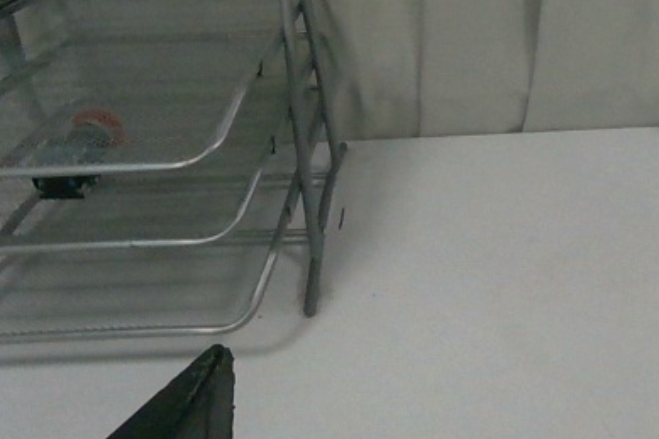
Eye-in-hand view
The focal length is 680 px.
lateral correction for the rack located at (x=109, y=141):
left
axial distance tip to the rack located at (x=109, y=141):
33.4 centimetres
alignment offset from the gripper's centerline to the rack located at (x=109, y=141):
left: 22.4 centimetres, down: 12.5 centimetres
